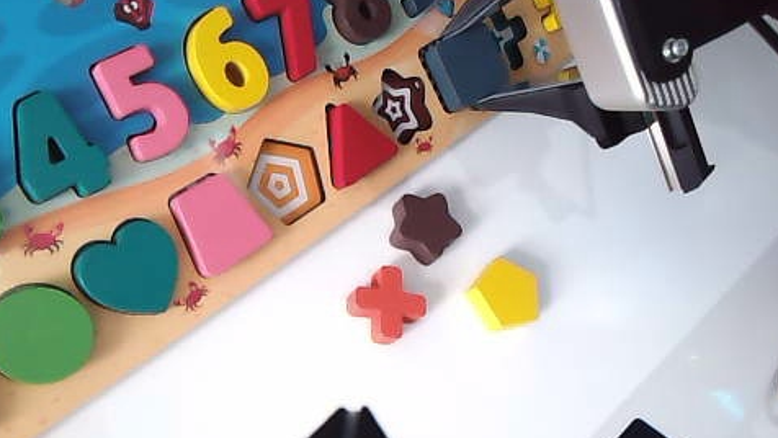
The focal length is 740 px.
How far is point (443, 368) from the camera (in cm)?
31.5
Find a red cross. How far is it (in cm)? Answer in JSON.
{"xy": [383, 301], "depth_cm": 29.6}
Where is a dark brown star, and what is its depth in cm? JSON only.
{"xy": [427, 227], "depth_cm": 30.9}
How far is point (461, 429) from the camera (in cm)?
31.2
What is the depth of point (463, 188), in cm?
33.9
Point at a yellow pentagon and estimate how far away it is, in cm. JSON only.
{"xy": [505, 299], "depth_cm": 31.9}
